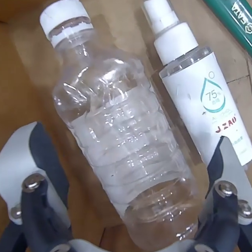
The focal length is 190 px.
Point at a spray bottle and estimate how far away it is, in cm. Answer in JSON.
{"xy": [200, 80], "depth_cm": 12.9}
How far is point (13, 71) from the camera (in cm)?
16.9
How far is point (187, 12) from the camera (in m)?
0.143
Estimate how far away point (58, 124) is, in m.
0.188
